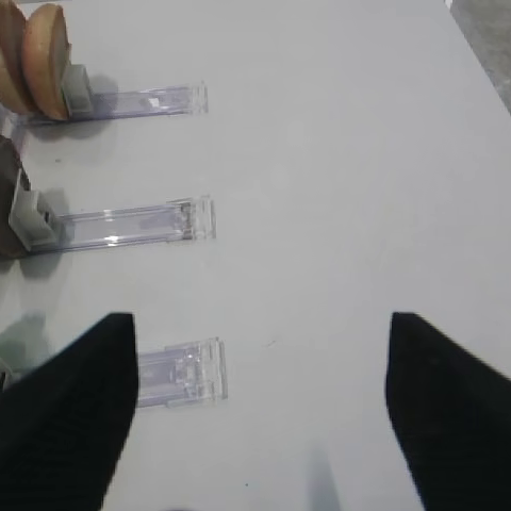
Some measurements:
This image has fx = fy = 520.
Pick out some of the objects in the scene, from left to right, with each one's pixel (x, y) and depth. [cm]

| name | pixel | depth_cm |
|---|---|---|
| toy burger bun | [45, 48] | 41.8 |
| clear plastic rail | [192, 98] | 50.3 |
| clear plastic rail | [192, 218] | 41.4 |
| clear plastic rail | [194, 373] | 33.7 |

